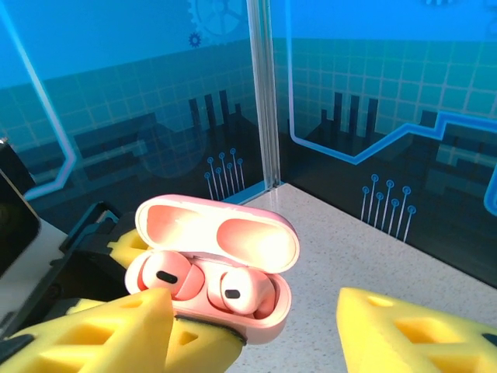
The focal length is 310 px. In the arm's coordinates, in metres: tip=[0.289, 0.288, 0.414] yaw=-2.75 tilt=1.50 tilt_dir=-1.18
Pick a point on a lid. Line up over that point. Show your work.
Lid: pixel (204, 228)
Going straight down, the gripper lands at: (254, 307)
Gap right in the image ≈ -0.018 m
Gap up in the image ≈ 0.026 m
Image right, in the arm's axes = (cos(yaw), sin(yaw)) = (cos(-2.75), sin(-2.75)) = (-0.924, -0.382)
Image up, in the arm's axes = (-sin(yaw), cos(yaw)) = (0.382, -0.924)
Move = gap right × image right + gap up × image up = -0.018 × (-0.924, -0.382) + 0.026 × (0.382, -0.924) = (0.027, -0.017) m
New position = tip + move = (0.289, 0.288) + (0.027, -0.017) = (0.316, 0.271) m
Distance to move = √(0.027² + (-0.017)²) = 0.032 m
Lined up already (within 0.02 m)? 0.032 ≥ 0.02, so no
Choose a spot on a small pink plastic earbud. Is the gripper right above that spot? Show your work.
Small pink plastic earbud: pixel (168, 270)
Going straight down, the gripper lands at: (254, 307)
Gap right in the image ≈ -0.029 m
Gap up in the image ≈ 0.012 m
Image right, in the arm's axes = (cos(yaw), sin(yaw)) = (cos(-2.75), sin(-2.75)) = (-0.924, -0.382)
Image up, in the arm's axes = (-sin(yaw), cos(yaw)) = (0.382, -0.924)
Move = gap right × image right + gap up × image up = -0.029 × (-0.924, -0.382) + 0.012 × (0.382, -0.924) = (0.031, 0.000) m
New position = tip + move = (0.289, 0.288) + (0.031, 0.000) = (0.320, 0.288) m
Distance to move = √(0.031² + 0.000²) = 0.031 m
Lined up (within 0.02 m)? 0.031 ≥ 0.02, so no
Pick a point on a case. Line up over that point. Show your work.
Case: pixel (221, 236)
Going straight down, the gripper lands at: (254, 307)
Gap right in the image ≈ -0.011 m
Gap up in the image ≈ 0.023 m
Image right, in the arm's axes = (cos(yaw), sin(yaw)) = (cos(-2.75), sin(-2.75)) = (-0.924, -0.382)
Image up, in the arm's axes = (-sin(yaw), cos(yaw)) = (0.382, -0.924)
Move = gap right × image right + gap up × image up = -0.011 × (-0.924, -0.382) + 0.023 × (0.382, -0.924) = (0.019, -0.017) m
New position = tip + move = (0.289, 0.288) + (0.019, -0.017) = (0.308, 0.271) m
Distance to move = √(0.019² + (-0.017)²) = 0.025 m
Lined up already (within 0.02 m)? 0.025 ≥ 0.02, so no
